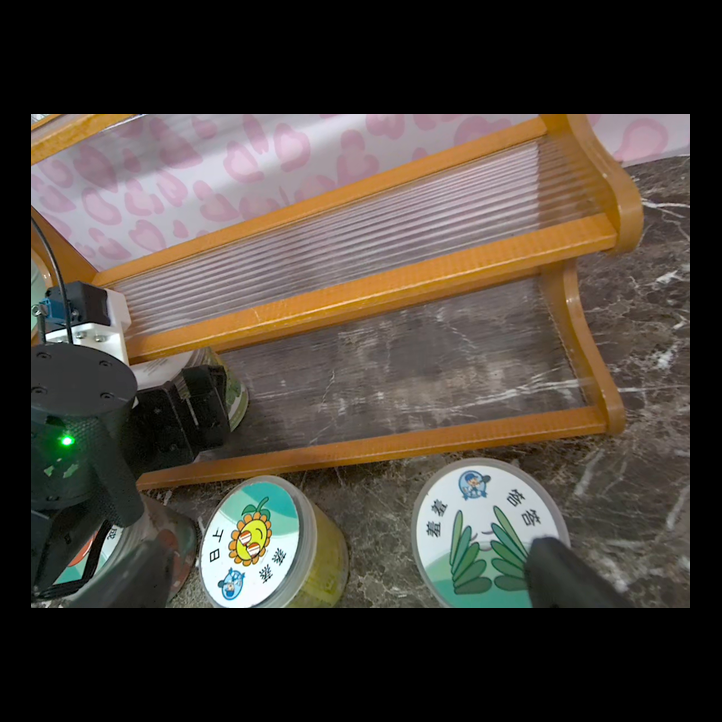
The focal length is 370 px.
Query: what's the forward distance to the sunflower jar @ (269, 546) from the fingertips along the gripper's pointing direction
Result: 4.2 inches
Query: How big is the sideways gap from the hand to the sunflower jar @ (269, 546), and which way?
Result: left: 2.0 inches
